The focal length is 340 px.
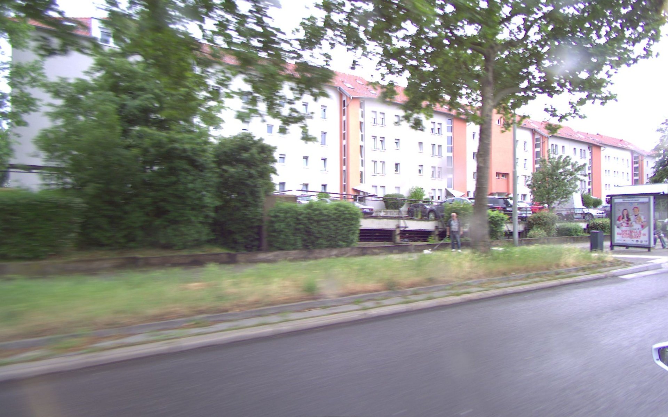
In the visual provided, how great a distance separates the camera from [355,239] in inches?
522

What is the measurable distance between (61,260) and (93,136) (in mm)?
3304

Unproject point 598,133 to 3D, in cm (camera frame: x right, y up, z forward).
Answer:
(5519, 1573, 7207)

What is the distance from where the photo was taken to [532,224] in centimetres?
2036

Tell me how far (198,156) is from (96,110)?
3.55 m

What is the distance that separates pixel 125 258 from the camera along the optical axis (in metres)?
9.33

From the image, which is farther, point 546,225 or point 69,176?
point 546,225

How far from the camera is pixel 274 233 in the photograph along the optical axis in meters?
11.7

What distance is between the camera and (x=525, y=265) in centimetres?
784

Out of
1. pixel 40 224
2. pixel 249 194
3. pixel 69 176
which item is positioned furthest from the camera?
pixel 249 194

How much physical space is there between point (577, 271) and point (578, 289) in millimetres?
1594

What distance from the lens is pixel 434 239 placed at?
15541 mm

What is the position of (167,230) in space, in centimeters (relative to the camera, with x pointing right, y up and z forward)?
(-500, -55, 1014)

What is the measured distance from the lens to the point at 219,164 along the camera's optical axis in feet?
39.2

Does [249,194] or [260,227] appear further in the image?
[260,227]

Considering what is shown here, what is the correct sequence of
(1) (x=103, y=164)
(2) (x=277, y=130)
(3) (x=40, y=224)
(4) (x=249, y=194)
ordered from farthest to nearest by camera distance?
(4) (x=249, y=194)
(1) (x=103, y=164)
(3) (x=40, y=224)
(2) (x=277, y=130)

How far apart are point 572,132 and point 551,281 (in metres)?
69.3

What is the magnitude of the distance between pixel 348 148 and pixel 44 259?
2904 centimetres

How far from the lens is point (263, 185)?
12295 millimetres

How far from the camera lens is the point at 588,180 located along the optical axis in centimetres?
6197

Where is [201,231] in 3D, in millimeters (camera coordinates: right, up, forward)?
(-4299, -616, 10940)

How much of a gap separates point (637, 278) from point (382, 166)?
31.7m

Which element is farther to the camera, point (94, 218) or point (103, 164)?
point (103, 164)
